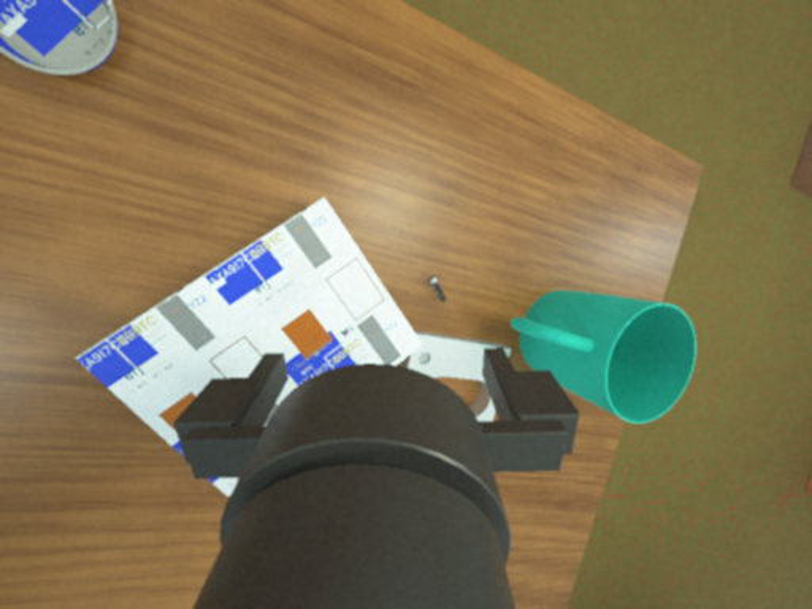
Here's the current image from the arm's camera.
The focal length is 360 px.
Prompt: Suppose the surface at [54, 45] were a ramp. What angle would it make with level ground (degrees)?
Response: ~0 deg

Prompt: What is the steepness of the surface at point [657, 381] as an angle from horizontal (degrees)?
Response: ~90 deg

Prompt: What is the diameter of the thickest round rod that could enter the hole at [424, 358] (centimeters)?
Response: ~1.0 centimeters

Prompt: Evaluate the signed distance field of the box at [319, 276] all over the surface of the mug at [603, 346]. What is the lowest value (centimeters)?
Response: ~7.4 centimeters

